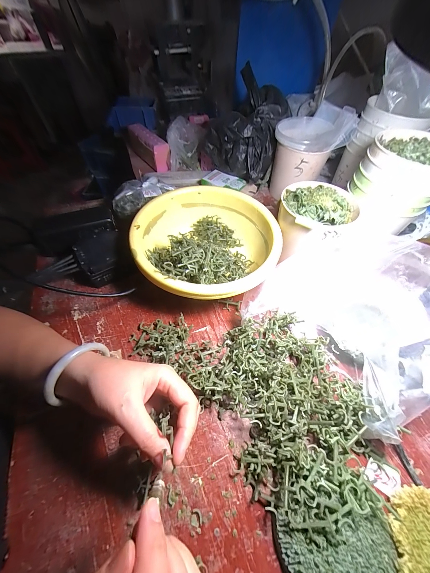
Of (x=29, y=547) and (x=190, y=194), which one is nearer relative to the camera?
(x=29, y=547)

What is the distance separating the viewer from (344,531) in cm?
19.4

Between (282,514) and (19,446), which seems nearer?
(282,514)

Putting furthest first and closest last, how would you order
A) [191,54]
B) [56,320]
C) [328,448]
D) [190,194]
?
[191,54], [190,194], [56,320], [328,448]

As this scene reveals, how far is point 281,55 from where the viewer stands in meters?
0.541

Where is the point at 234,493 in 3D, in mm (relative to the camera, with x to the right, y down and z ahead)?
(20, 217, 225)

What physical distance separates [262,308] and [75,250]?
311 mm

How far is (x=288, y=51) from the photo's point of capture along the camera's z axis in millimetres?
529

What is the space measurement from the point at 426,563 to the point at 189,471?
0.214 metres

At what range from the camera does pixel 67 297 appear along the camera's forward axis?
1.167 ft

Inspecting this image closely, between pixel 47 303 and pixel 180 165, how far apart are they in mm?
514

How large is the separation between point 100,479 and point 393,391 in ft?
1.069

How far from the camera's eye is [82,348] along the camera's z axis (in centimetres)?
22.9

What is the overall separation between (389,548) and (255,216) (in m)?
0.421

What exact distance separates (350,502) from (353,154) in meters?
0.532

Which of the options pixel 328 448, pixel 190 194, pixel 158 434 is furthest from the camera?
pixel 190 194

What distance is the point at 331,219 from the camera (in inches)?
11.59

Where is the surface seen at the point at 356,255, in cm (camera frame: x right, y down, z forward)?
(21.2, -4.7, 32.1)

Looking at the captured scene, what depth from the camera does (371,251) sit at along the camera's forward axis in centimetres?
31.2

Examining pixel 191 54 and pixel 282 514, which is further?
pixel 191 54

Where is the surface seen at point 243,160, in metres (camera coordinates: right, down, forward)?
(0.065, -0.294, 0.499)

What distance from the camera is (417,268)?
27.8 centimetres

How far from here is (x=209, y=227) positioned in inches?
16.10
